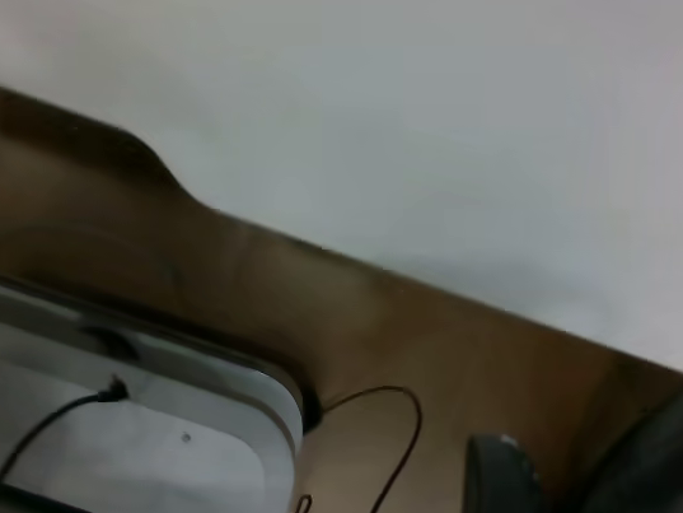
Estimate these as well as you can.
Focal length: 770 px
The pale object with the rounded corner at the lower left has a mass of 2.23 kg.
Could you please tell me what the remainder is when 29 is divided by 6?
The remainder is 5

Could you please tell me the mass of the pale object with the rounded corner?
The pale object with the rounded corner has a mass of 2.23 kg.

How far back from the lens is the point at pixel <107, 409>? (in inches)
30.2 inches

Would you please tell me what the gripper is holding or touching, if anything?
Nothing that can be clearly seen

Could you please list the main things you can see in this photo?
White surface, brown surface, pale rounded object, dark cables, dark shapes

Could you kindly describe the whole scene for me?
A large, plain white surface fills the upper part of this dim, slightly blurry view, with a brown surface below it. At the lower left is a pale object with a rounded corner and a dark cable on it, and another thin cable curves across the brown area. Dark shapes sit at the lower right.

